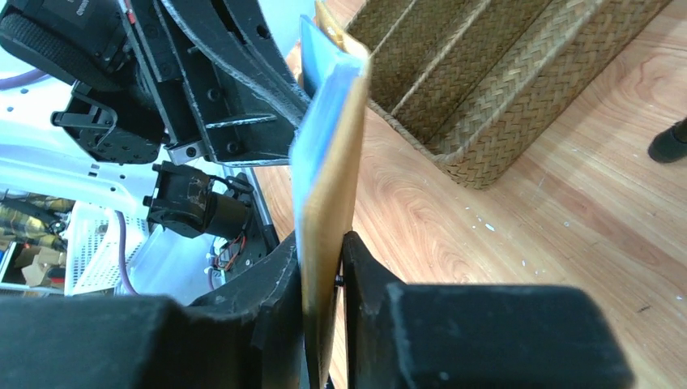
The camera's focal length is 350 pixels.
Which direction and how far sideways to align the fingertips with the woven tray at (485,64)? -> 14.0 cm to the right
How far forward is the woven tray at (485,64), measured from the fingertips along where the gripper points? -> ~21.5 cm
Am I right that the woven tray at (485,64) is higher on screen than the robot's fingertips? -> yes
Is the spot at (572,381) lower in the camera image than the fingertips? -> yes
